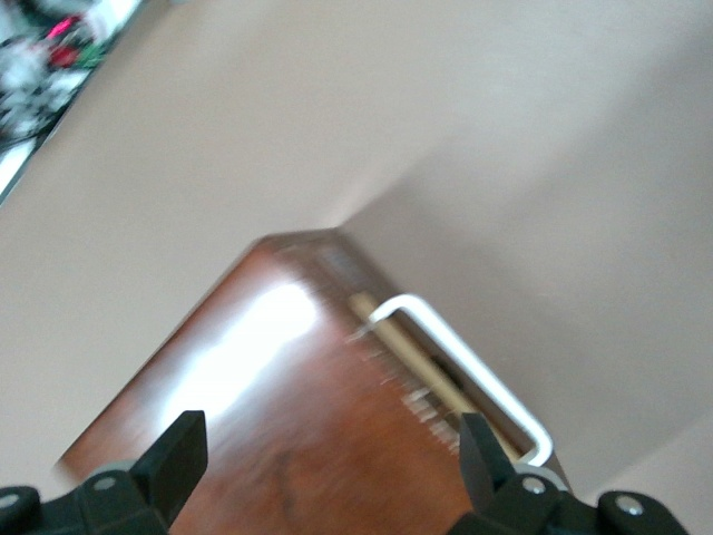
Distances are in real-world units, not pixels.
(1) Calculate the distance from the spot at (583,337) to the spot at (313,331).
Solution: Approx. 31.1 cm
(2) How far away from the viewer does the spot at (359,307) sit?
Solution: Approx. 32.4 cm
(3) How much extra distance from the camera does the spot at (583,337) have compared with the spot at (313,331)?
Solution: Approx. 16.8 cm
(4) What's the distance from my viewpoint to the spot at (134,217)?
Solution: Approx. 53.3 cm
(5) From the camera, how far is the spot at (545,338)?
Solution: Approx. 45.2 cm
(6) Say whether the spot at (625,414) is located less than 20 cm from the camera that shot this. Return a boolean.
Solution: False
